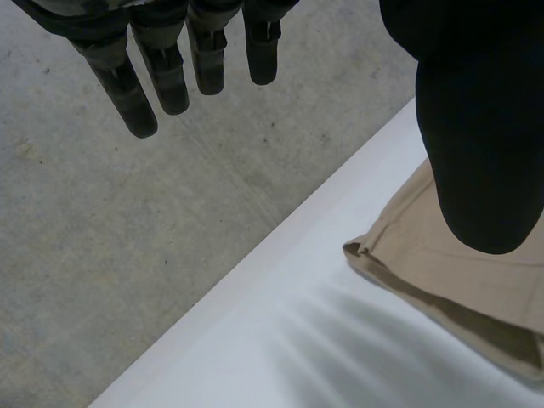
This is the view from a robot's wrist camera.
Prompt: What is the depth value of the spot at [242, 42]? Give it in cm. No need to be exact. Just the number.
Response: 68

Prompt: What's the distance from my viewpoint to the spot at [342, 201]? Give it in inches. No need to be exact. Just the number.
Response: 21

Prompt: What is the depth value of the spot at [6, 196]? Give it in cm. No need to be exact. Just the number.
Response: 56

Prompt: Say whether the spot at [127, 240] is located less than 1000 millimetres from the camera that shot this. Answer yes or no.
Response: yes

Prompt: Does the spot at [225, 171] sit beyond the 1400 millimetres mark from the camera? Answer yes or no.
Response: no

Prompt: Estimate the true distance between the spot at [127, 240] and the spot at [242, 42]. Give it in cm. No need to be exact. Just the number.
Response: 46

